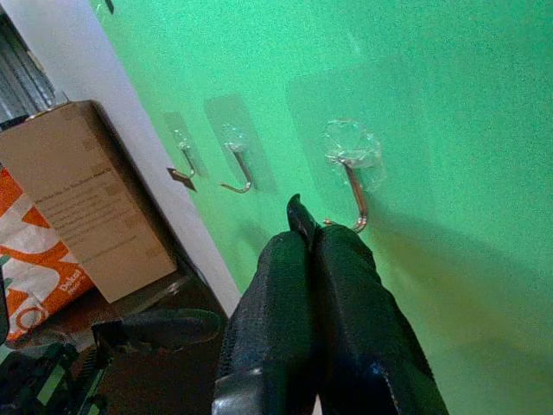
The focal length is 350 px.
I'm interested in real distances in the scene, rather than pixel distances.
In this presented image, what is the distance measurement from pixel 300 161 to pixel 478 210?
0.068 m

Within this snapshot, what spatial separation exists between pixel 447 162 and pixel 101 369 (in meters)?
0.233

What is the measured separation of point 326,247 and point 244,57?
0.082 metres

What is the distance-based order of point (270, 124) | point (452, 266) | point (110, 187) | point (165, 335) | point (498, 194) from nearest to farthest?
point (498, 194) → point (452, 266) → point (270, 124) → point (165, 335) → point (110, 187)

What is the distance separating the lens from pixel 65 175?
2.068 ft

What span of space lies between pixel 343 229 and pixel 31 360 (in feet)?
0.631

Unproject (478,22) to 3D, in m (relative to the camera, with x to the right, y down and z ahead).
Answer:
(0.036, -0.033, 0.062)

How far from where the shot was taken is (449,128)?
0.255 ft

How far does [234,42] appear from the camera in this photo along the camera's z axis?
0.425ft

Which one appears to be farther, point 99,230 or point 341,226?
point 99,230

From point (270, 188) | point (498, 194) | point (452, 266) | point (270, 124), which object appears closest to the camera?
point (498, 194)

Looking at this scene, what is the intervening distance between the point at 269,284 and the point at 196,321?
0.151m

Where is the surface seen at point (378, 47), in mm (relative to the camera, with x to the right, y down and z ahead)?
(24, -37, 82)

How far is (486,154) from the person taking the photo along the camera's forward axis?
0.074 metres

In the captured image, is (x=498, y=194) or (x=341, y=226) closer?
(x=498, y=194)

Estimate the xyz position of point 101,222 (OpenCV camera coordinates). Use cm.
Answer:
(-33.8, 3.6, 67.7)

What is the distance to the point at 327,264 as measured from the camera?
79 mm

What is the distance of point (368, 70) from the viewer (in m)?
0.088

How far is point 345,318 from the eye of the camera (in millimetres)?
63

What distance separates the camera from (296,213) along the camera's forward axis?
10.2 cm

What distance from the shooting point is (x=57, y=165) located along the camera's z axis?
622 millimetres

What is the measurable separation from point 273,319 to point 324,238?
34mm

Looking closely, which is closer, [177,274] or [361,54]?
[361,54]
